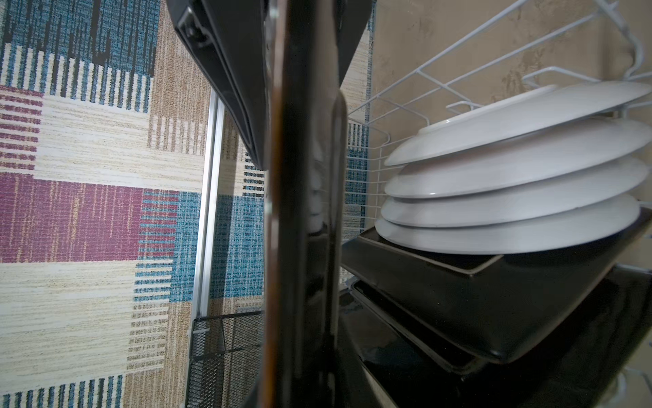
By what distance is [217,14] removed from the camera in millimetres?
75

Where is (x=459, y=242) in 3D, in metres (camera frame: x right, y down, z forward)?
(0.105, 0.030, 0.163)

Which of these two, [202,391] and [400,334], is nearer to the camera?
[400,334]

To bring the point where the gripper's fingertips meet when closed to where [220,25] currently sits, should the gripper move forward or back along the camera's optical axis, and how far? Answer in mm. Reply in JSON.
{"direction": "back", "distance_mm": 17}

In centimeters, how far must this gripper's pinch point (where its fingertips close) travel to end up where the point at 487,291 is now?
11.0

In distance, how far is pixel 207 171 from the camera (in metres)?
0.45

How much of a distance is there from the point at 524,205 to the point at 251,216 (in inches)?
19.02

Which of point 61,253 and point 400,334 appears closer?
point 400,334

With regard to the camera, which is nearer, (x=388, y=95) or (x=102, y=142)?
(x=102, y=142)

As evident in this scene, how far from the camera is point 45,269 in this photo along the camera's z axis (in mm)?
396

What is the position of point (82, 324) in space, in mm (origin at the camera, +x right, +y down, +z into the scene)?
(-420, 218, 415)

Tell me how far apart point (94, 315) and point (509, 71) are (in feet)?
2.51

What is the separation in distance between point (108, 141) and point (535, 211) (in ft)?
2.02

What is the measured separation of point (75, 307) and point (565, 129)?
0.68m

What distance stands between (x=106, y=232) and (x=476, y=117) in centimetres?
58.9

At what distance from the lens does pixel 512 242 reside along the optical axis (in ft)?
0.48

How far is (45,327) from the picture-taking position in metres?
0.40

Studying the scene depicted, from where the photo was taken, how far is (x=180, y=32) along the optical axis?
4.22 inches

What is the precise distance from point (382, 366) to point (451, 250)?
9.8 centimetres

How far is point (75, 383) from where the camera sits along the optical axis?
410 millimetres

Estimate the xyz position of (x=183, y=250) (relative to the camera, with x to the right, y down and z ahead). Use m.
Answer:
(-0.273, 0.104, 0.481)

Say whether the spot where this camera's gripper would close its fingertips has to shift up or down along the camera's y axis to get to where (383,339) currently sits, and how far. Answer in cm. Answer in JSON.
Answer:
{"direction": "down", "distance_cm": 6.1}

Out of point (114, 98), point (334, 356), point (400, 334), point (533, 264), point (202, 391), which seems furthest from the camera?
point (114, 98)

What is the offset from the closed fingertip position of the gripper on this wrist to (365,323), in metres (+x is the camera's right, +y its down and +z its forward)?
(0.050, 0.060, 0.120)

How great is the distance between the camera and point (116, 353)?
1.422 feet

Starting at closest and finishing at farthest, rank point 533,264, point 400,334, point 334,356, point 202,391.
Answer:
1. point 334,356
2. point 533,264
3. point 400,334
4. point 202,391

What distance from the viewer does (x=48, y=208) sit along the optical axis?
0.40 meters
